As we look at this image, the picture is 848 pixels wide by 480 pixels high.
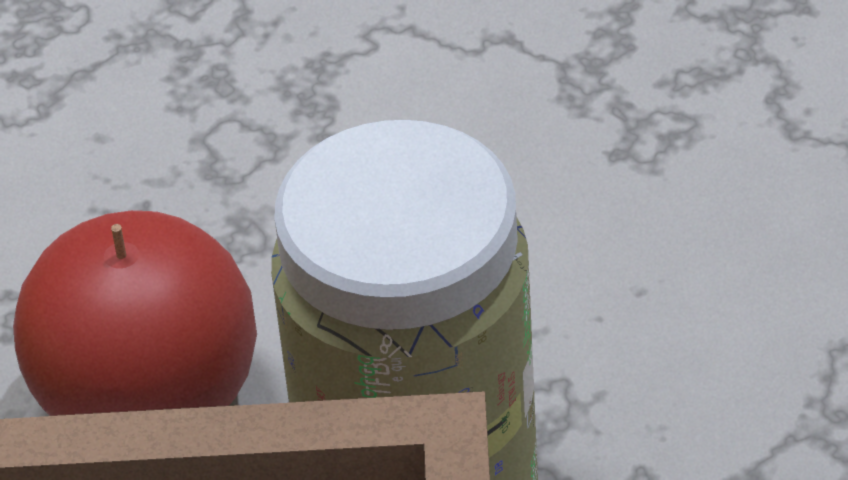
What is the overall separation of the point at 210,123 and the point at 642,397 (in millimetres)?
159

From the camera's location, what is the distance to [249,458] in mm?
644

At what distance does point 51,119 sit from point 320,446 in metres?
0.266

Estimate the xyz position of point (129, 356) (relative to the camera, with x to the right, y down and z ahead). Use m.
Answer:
(-0.073, 0.029, 0.758)

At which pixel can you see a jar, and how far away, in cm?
[408,278], 68.3 cm

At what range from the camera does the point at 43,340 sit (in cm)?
76.6

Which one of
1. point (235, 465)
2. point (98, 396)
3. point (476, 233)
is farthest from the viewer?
point (98, 396)

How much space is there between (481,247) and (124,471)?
99 millimetres

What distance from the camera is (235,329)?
773mm

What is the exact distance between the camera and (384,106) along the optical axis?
879 millimetres

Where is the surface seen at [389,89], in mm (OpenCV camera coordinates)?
(-10, -43, 883)

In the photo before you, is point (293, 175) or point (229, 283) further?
point (229, 283)

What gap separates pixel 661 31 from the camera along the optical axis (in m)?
0.894

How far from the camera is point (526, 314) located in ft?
2.350

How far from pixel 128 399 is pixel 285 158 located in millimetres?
127

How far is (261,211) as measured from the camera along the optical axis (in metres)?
0.854

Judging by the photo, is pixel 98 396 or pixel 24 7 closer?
pixel 98 396

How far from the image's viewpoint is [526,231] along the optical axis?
0.843 metres
